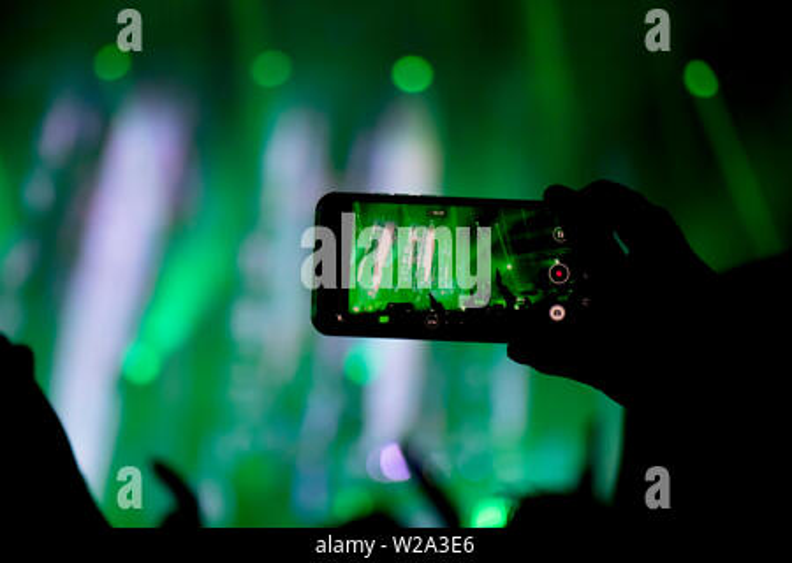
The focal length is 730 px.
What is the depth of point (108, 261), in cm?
45.6
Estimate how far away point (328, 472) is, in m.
0.446
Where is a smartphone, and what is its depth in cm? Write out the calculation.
Pixel: (437, 266)
Endpoints: (307, 263), (574, 273)
Apparent size = sqrt((574 - 307)**2 + (273 - 263)**2) = 267 px
Actual size ~ 13.6 cm
Depth = focal length * actual size / apparent size = 730 * 13.6 / 267 = 37.2 cm
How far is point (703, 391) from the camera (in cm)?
32.1
